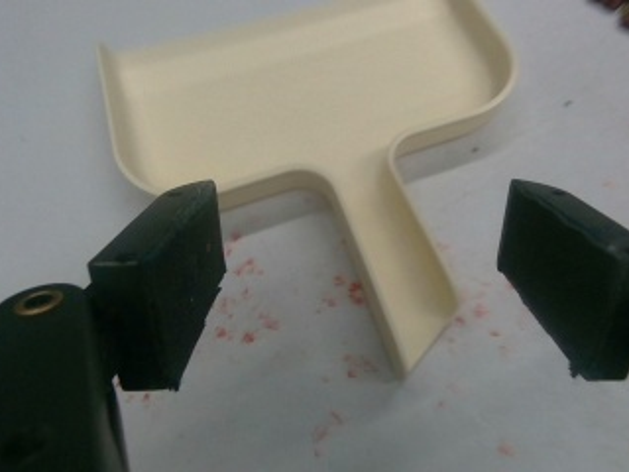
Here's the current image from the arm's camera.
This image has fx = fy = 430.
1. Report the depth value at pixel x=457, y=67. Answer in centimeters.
19.9 centimeters
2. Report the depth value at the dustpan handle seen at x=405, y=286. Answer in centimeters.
16.0 centimeters
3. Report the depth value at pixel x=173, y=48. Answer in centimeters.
21.2 centimeters
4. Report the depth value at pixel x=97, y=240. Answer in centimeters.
17.3 centimeters
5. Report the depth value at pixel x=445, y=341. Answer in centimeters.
15.1 centimeters
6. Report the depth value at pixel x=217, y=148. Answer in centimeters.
18.8 centimeters
